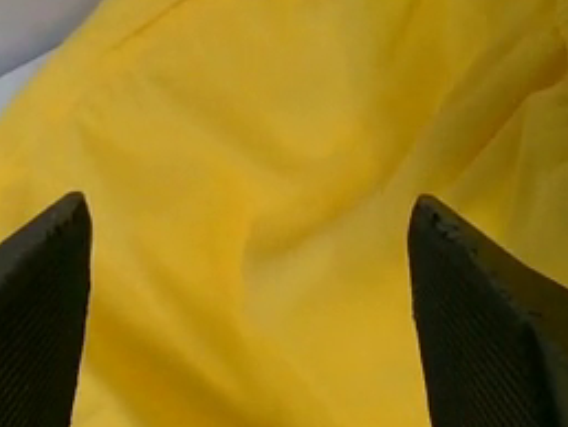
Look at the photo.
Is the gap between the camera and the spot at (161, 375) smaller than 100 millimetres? no
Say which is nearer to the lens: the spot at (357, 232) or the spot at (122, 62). I'd say the spot at (357, 232).
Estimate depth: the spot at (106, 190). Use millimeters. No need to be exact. It's 392 millimetres away.
